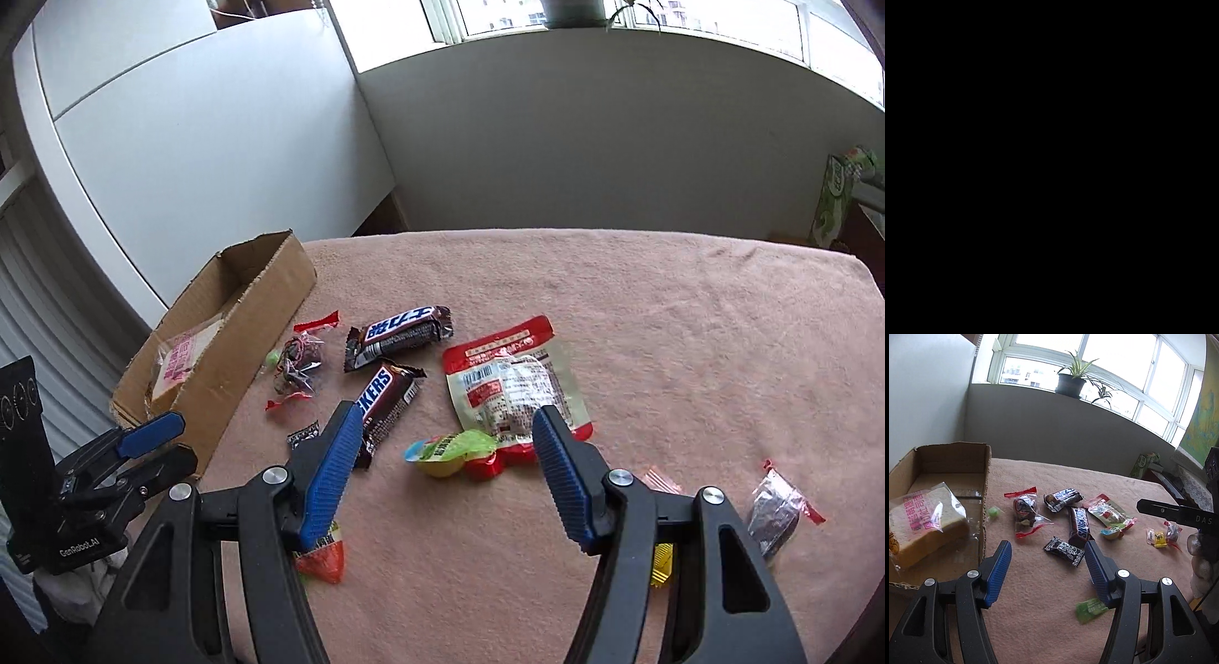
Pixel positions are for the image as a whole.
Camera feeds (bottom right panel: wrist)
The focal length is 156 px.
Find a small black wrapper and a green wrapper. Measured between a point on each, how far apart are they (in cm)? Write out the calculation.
Small black wrapper: at (1063, 549), depth ≈ 19.3 cm
Green wrapper: at (1090, 609), depth ≈ 14.1 cm
Difference in the image plane ≈ 6.6 cm
Depth difference = 19.3 - 14.1 = 5.2 cm
Total distance = sqrt(difference in the image plane^2 + depth difference^2) = sqrt(6.6^2 + 5.2^2) = 8.4 cm
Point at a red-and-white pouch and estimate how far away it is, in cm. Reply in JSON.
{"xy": [1104, 509], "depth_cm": 28.8}
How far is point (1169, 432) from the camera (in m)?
1.597
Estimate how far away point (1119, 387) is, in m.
1.206
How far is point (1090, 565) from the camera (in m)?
0.098
